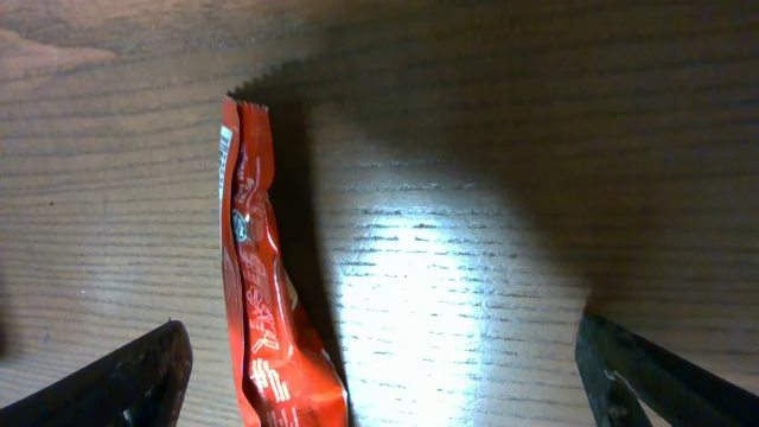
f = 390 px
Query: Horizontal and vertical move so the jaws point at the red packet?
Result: 2.5 cm left; 2.0 cm down
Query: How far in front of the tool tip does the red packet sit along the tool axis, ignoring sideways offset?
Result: 0.7 cm
